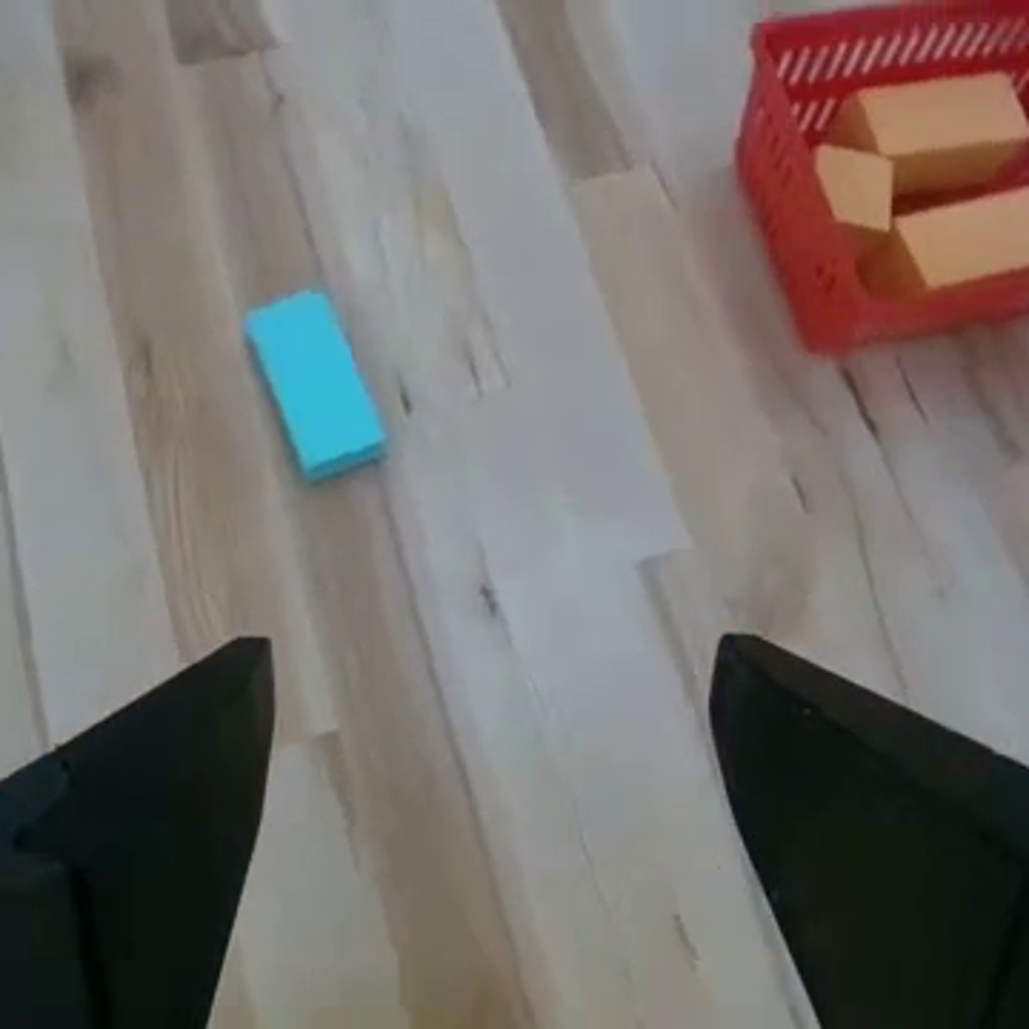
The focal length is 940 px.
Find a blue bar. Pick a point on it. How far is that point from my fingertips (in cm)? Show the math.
Where the fingertips would meet: at (497, 679), depth ≈ 10.9 cm
Blue bar: at (315, 384), depth ≈ 31.1 cm
Forward = object depth − fingertip depth = 31.1 − 10.9 = 20.2 cm
Right of the fingertips ≈ -4.1 cm
Down from the fingertips ≈ -6.4 cm
Distance = √(forward² + right² + down²) = √(20.2² + (-4.1)² + (-6.4)²) = 21.6 cm
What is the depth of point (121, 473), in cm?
31.4
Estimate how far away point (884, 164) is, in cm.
33.1
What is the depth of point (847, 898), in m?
0.080
